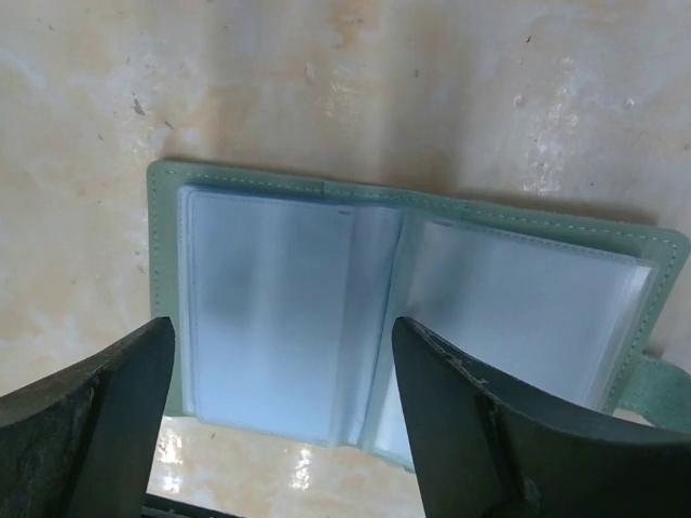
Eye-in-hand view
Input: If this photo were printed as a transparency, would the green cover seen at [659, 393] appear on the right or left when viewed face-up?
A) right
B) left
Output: A
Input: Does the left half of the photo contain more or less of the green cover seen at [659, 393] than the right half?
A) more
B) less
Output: B
